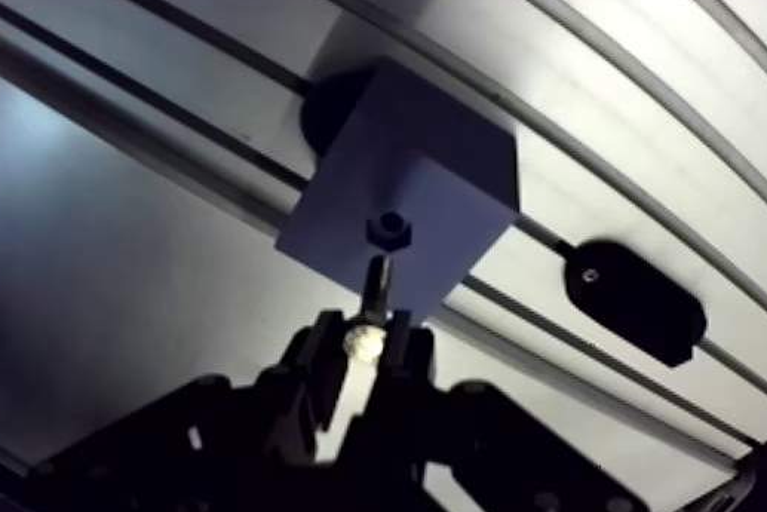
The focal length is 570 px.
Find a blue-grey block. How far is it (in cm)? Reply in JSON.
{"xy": [417, 159], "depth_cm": 20.4}
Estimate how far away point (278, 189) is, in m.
0.296
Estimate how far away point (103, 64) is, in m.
0.252
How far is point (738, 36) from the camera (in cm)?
23.5
